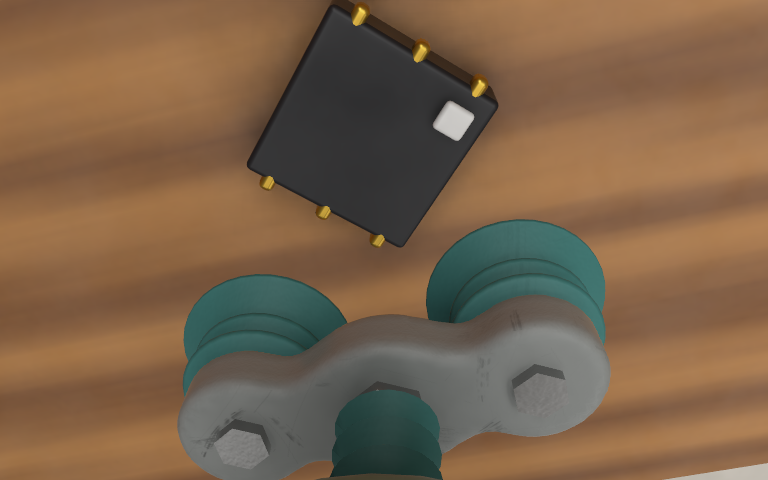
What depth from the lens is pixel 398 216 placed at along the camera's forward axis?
0.234 m

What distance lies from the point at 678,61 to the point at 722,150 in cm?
3.7

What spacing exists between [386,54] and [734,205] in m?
0.139

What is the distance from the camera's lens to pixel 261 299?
0.127m

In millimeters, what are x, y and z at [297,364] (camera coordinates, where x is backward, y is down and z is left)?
(-113, 20, 14)

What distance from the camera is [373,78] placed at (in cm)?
21.3

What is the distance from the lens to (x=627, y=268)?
265 millimetres

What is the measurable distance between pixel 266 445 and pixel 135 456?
0.232 meters

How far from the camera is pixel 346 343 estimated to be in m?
0.108

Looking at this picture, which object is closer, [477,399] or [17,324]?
[477,399]

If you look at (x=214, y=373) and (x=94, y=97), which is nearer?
(x=214, y=373)

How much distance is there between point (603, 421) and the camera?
30.0cm

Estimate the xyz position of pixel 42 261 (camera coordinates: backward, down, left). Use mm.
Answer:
(-268, 8, 131)

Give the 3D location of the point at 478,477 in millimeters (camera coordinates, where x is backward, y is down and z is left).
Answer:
(-317, 108, -43)

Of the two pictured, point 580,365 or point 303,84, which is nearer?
point 580,365

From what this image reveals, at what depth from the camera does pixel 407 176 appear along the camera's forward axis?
22.7 centimetres

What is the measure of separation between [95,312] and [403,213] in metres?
0.135

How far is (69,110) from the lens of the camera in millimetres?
240

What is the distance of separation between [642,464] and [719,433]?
35 millimetres

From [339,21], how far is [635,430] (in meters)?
0.214

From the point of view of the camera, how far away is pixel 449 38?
0.226 meters

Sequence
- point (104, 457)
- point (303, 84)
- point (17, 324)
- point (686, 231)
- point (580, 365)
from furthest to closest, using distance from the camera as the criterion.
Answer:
point (104, 457), point (17, 324), point (686, 231), point (303, 84), point (580, 365)

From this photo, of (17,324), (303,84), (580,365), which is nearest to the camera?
(580,365)
